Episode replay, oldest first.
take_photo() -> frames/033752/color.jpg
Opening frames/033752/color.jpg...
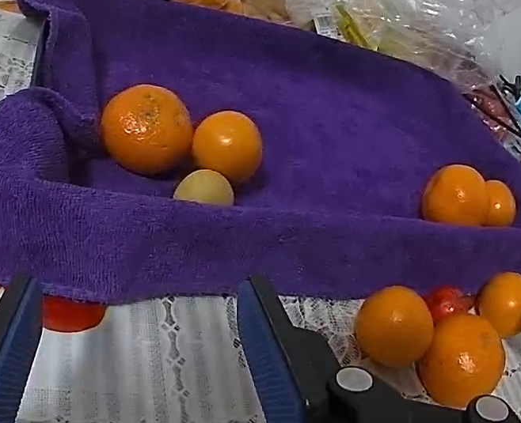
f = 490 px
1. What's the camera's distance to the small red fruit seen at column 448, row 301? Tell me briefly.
Around 21.7 cm.
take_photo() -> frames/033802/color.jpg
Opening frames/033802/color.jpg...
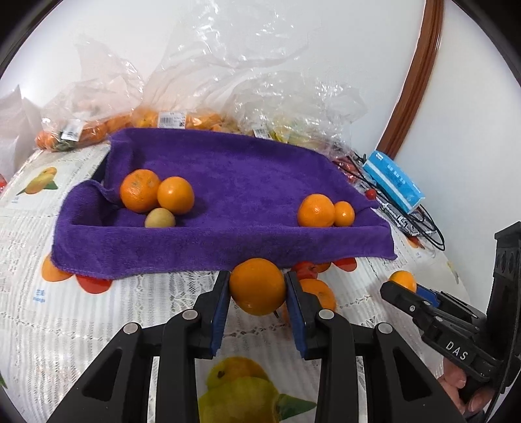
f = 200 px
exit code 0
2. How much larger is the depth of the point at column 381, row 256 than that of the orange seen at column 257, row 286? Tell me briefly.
Just about 12.8 cm.
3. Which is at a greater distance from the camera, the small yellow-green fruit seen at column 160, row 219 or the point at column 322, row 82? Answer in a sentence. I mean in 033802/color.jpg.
The point at column 322, row 82, it's more distant.
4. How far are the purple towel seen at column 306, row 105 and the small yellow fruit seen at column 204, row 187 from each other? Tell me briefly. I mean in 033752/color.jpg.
Approximately 16.4 cm.
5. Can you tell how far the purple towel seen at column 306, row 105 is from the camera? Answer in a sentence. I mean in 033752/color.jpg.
The purple towel seen at column 306, row 105 sits about 33.6 cm away.
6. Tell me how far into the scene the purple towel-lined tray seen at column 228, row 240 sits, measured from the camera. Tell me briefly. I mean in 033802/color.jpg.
About 14.0 cm from the camera.
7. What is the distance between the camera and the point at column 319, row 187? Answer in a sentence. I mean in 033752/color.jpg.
I'd estimate 26.6 cm.
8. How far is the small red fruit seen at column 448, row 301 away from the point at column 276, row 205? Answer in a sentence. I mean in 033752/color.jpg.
They're about 9.7 cm apart.
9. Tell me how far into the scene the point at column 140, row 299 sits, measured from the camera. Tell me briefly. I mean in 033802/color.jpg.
Roughly 11.9 cm.
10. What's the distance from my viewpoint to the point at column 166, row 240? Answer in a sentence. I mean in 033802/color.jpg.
That's 12.3 cm.
